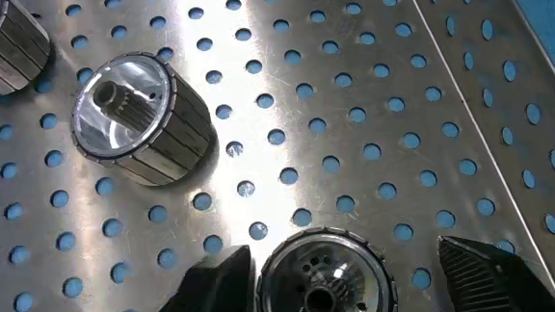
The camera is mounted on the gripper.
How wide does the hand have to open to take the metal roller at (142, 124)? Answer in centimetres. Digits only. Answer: 4.0
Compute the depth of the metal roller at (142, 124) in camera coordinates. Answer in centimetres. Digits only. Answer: 10.7
